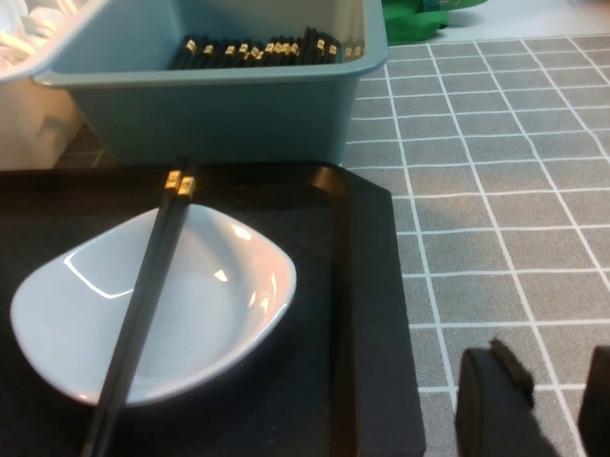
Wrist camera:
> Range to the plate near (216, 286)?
12.3 inches
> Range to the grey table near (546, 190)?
16.2 inches
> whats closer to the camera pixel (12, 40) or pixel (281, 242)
pixel (281, 242)
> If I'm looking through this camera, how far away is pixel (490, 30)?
26.3 inches
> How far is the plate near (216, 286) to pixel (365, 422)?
4.6 inches
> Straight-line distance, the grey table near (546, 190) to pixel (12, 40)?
16.6 inches
